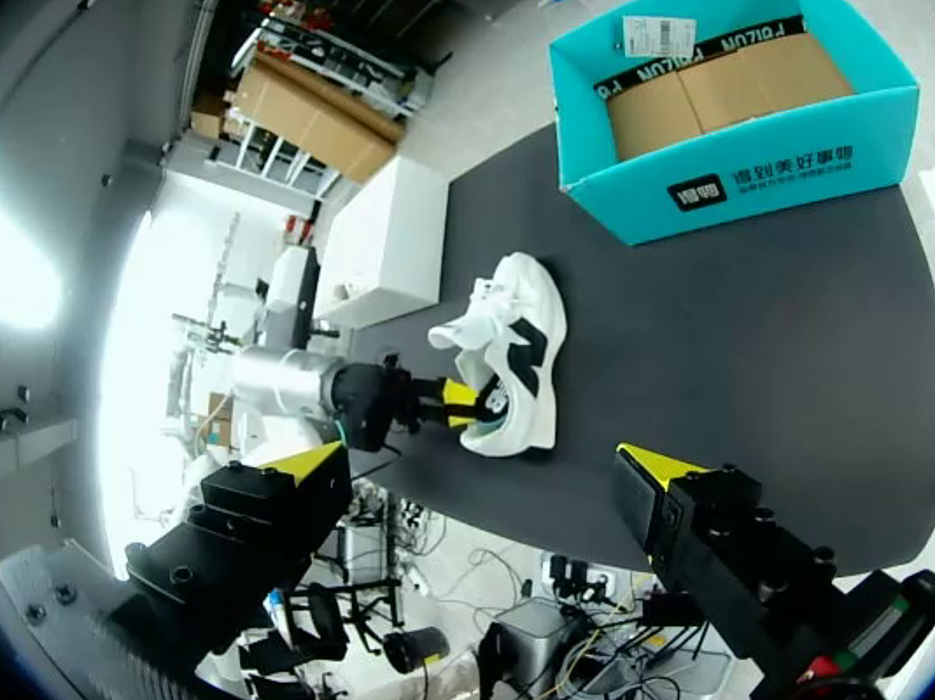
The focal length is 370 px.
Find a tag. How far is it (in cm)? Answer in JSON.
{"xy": [650, 37], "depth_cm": 37.2}
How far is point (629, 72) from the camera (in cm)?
44.9
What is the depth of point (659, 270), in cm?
42.0
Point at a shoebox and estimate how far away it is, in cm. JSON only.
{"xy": [653, 133], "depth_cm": 44.2}
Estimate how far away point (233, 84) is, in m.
3.126
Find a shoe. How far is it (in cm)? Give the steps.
Position in the image: (510, 335)
Edges: (482, 279), (535, 446)
Size in the image = √((535 - 482)² + (446 - 279)²) = 175 px
Real size ≈ 23.8 cm
Depth = focal length · real size / size in the image = 370 · 23.8 / 175 = 50.3 cm
